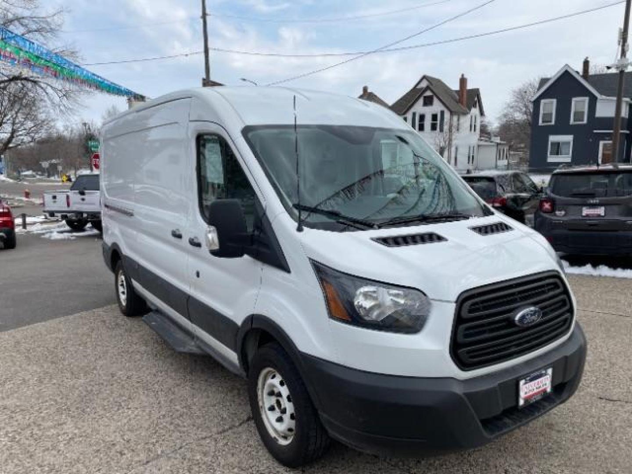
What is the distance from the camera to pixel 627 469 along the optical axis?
2.90 metres

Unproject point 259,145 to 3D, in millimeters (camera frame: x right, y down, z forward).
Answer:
(-360, -584, 3143)

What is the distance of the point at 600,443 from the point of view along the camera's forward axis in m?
3.17

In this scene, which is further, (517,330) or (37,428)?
(37,428)

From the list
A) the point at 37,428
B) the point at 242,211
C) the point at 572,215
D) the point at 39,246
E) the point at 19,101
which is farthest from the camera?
the point at 19,101

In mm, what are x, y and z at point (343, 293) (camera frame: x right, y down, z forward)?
(136, 281, 2439)

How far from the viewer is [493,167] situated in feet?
169

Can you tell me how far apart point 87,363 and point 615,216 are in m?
7.05

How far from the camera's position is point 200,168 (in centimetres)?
369

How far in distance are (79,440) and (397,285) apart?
247 cm

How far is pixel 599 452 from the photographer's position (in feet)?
10.1

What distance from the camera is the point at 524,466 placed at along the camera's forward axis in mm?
2957

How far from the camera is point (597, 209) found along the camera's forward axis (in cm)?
722

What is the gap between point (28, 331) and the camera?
221 inches

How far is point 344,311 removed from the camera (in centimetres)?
243

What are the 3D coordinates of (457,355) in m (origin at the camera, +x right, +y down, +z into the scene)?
(0.69, 0.58, 2.40)

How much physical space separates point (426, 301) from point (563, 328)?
41.7 inches

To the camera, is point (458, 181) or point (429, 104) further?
point (429, 104)

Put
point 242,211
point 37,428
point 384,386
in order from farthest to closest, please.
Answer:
point 37,428 > point 242,211 > point 384,386

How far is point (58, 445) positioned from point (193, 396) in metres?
0.99

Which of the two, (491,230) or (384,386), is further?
(491,230)

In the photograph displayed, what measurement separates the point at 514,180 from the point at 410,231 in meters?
9.43

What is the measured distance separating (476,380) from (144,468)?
2056mm
